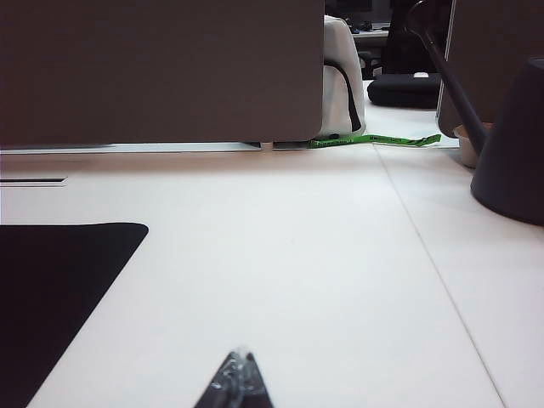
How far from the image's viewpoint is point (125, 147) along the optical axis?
764 mm

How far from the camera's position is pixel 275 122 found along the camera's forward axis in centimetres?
68.1

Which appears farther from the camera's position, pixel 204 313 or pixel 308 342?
pixel 204 313

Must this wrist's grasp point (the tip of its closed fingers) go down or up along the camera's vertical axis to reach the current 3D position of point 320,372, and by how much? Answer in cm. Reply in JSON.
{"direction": "down", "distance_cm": 8.5}

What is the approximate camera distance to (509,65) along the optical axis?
2.019 feet

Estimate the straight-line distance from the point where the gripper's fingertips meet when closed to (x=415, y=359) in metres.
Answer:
0.23

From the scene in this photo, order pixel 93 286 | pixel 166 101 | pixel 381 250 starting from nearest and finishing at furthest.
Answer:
pixel 93 286 → pixel 381 250 → pixel 166 101

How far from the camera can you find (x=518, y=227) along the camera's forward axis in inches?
17.58

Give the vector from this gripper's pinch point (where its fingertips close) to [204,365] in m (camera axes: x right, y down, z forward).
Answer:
(-0.045, 0.084, 0.193)

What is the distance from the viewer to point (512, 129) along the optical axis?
45.2cm

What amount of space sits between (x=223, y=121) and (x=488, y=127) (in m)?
0.44

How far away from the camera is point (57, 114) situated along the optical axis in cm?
70.3

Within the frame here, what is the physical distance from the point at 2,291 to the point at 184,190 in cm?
25.8

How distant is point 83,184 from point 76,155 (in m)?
0.16

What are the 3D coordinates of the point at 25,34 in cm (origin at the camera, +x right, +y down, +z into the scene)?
(-41.9, -28.0, 64.2)

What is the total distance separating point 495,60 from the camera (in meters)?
0.62

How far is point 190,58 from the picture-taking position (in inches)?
25.22

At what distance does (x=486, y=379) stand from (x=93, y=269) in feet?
1.19

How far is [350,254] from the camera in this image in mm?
409

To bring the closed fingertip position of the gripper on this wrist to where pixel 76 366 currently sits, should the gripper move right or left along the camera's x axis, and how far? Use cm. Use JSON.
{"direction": "left", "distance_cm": 14.2}

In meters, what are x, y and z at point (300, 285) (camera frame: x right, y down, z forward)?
(0.022, 0.078, 0.367)

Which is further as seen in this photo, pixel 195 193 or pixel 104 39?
pixel 104 39

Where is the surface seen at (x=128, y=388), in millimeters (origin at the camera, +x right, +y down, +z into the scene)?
(-104, 130, 274)

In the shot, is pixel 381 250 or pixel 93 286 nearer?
pixel 93 286

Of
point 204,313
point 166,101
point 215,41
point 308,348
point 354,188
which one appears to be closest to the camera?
point 308,348

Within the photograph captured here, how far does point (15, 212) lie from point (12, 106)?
0.29 meters

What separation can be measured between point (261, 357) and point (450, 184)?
1.306 feet
